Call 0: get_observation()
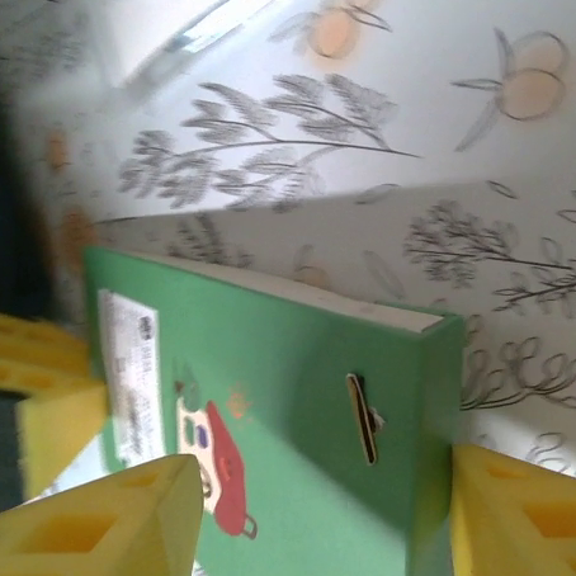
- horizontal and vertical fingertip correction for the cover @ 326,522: 0.002 m to the right / 0.011 m down
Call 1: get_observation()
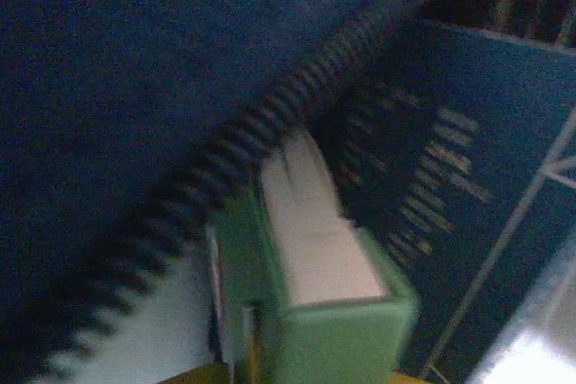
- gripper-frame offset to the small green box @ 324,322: 0.004 m to the right / 0.042 m up / 0.031 m back
